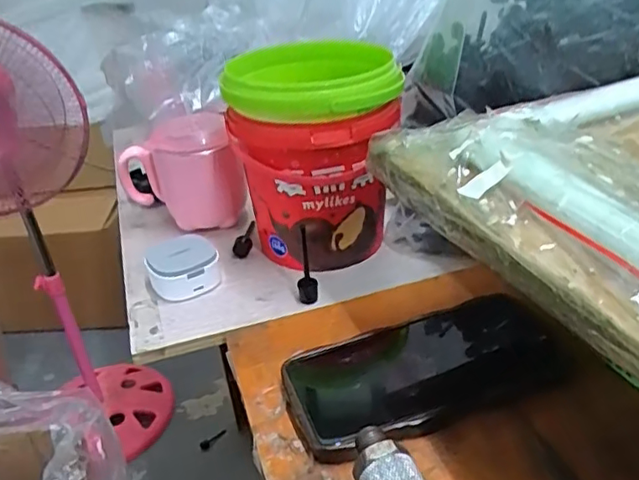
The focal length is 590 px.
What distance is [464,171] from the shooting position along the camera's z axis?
0.29 m

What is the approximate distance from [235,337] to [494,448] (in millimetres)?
185

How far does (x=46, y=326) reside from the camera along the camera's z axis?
1555mm

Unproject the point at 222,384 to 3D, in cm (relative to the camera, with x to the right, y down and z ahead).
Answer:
(-22.0, 32.8, 134.4)

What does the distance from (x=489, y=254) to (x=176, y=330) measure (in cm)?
25.6

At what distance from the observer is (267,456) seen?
325mm

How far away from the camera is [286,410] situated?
0.35 m

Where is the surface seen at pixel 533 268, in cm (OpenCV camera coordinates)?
(8.4, 1.1, 23.2)

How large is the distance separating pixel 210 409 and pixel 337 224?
977mm

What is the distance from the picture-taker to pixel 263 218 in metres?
0.48

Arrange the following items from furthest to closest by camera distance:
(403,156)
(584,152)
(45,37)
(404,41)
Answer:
(45,37) → (404,41) → (403,156) → (584,152)

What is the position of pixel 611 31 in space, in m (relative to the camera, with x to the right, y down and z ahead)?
(0.202, -0.144, 0.410)

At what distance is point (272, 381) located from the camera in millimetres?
372

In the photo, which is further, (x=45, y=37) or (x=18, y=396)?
(x=45, y=37)

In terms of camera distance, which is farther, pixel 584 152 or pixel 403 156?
pixel 403 156

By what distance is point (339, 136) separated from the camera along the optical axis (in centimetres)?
41.2

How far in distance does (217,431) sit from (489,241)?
1119 millimetres

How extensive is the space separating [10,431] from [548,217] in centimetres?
69.9

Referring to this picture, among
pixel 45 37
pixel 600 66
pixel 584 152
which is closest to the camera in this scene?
pixel 584 152

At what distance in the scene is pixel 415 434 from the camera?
32.4 cm

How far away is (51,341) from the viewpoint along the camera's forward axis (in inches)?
60.78

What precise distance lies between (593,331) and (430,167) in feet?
0.42

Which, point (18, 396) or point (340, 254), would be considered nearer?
point (340, 254)
